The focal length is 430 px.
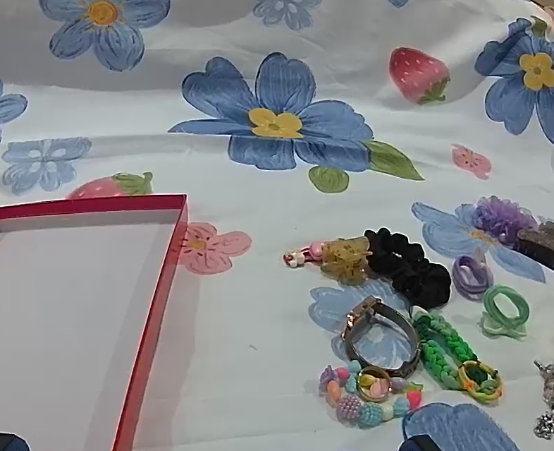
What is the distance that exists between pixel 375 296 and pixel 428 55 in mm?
541

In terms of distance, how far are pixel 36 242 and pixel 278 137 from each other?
0.327 meters

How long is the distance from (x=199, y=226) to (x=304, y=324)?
5.93 inches

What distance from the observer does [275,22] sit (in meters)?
0.630

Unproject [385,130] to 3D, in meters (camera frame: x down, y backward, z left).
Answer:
(-0.148, -0.646, -0.168)

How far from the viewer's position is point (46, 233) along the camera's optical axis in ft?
1.238

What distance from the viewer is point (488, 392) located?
0.239 metres

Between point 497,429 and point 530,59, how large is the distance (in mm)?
726

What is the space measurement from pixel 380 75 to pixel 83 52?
457 mm

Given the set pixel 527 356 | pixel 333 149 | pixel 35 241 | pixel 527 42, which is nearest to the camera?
pixel 527 356

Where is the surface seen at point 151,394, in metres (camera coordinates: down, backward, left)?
(0.094, -0.225, 0.070)

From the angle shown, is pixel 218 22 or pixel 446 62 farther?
pixel 446 62

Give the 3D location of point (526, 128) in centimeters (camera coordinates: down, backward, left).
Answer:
(-19.4, -68.5, -45.3)

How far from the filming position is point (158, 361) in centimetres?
24.9

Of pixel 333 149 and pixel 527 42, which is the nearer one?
pixel 333 149

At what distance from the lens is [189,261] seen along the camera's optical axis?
0.349 meters

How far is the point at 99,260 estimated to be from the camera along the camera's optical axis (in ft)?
1.120

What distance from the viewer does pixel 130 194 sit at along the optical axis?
1.419ft

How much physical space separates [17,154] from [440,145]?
0.599 meters

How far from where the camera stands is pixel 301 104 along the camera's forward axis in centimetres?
64.7

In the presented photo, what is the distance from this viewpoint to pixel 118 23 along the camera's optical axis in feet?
1.786

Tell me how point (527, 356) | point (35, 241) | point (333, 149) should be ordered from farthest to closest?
point (333, 149) > point (35, 241) > point (527, 356)
